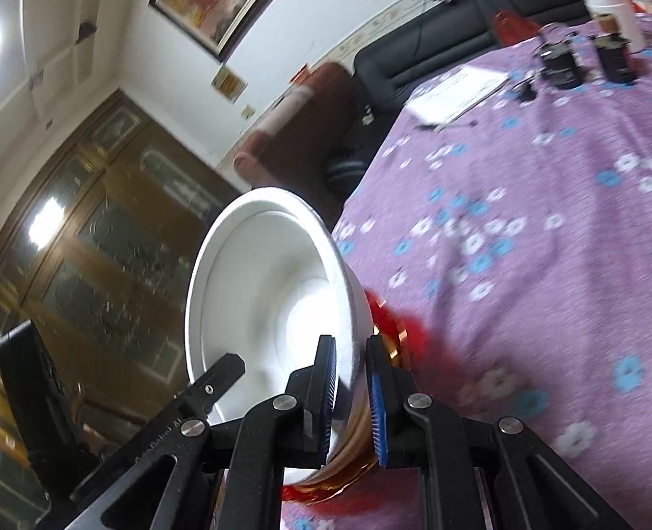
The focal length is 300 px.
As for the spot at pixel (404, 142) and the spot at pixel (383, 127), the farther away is the spot at pixel (383, 127).
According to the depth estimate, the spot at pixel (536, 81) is 310 millimeters from the camera.
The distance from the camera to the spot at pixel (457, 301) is 234 millimeters.
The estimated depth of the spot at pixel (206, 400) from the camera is 145 millimeters.
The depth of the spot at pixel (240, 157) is 1272 millimeters.
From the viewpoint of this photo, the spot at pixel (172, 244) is 2881 millimeters away.
